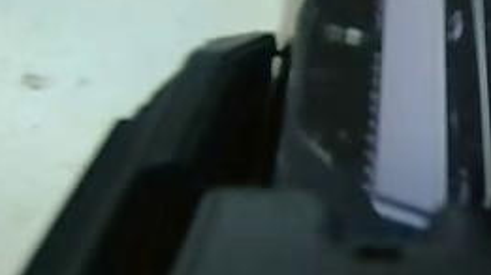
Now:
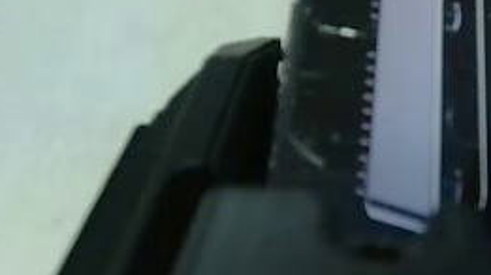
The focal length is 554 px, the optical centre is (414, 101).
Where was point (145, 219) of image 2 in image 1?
on the gripper
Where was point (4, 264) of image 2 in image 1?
out of view
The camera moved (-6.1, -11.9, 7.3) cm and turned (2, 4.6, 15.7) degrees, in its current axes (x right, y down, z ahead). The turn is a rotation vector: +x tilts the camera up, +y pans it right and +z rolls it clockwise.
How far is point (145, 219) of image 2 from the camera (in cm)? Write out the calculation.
Same point in image 1: it moves with the camera, so can't triangulate
Estimated depth ≈ 6.8 cm
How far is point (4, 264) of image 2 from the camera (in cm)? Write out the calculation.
Same point in image 1: out of view, so can't triangulate
Estimated depth ≈ 9.5 cm
